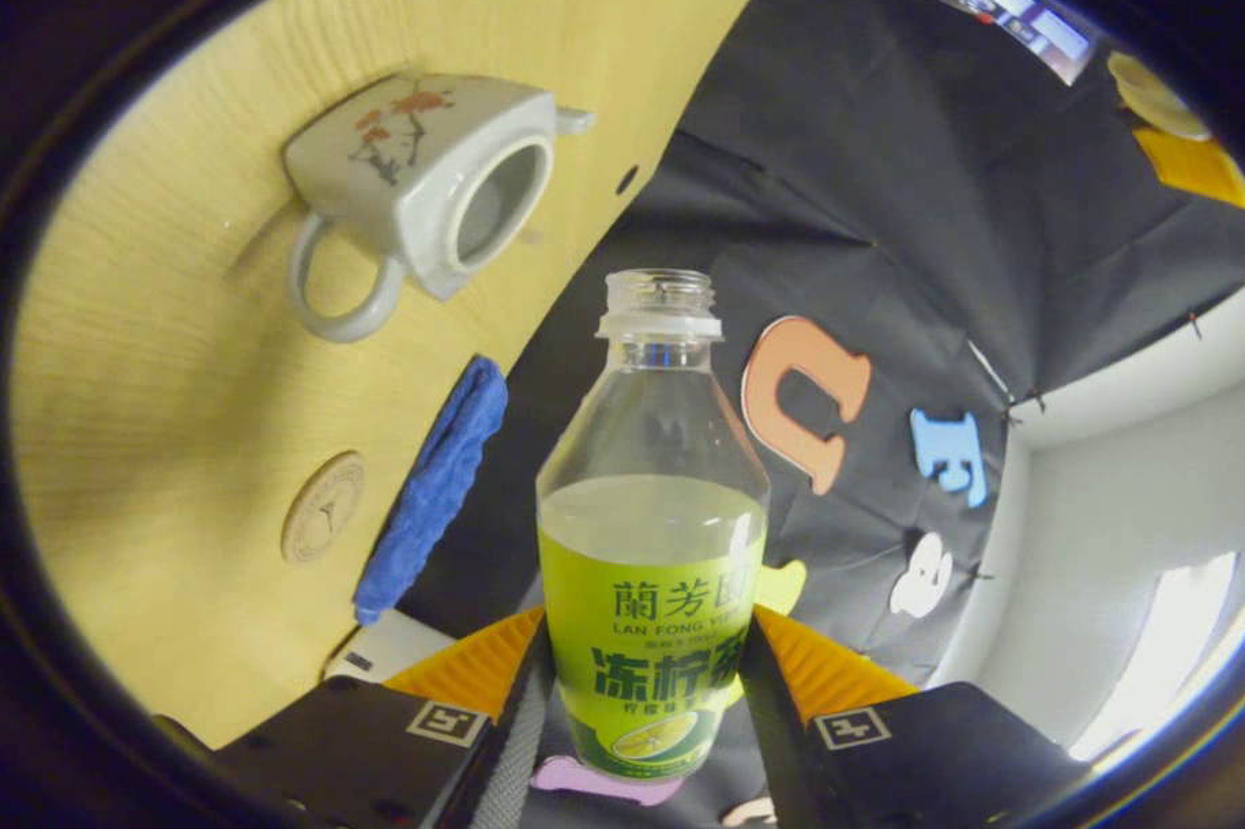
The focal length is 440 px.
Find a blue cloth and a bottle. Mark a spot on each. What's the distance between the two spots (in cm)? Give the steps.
Blue cloth: at (437, 483), depth ≈ 47.0 cm
Bottle: at (649, 479), depth ≈ 9.1 cm
Offset in the image plane ≈ 26.9 cm
Depth offset = 47.0 - 9.1 = 37.9 cm
Total distance = √(offset in the image plane² + depth offset²) = √(26.9² + 37.9²) = 46.5 cm
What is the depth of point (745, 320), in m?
0.788
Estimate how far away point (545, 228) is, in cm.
40.8
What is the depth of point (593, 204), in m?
0.505
